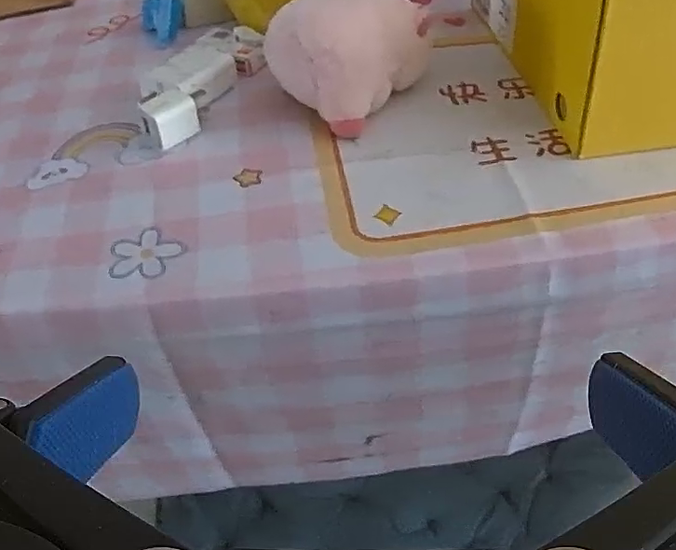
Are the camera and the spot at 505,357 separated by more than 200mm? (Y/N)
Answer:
Y
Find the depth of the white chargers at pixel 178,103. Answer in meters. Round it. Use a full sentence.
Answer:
The white chargers at pixel 178,103 appears at a camera distance of 0.40m.
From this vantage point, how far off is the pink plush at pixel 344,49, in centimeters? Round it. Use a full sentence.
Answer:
The pink plush at pixel 344,49 has a depth from the camera of 38cm.
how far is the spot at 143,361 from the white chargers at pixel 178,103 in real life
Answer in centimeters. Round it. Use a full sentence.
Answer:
As the crow flies, the white chargers at pixel 178,103 to the spot at 143,361 is 16cm.
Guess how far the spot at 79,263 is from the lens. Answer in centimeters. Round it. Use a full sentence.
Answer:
The spot at 79,263 has a depth from the camera of 35cm.
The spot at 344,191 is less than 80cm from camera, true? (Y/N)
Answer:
Y
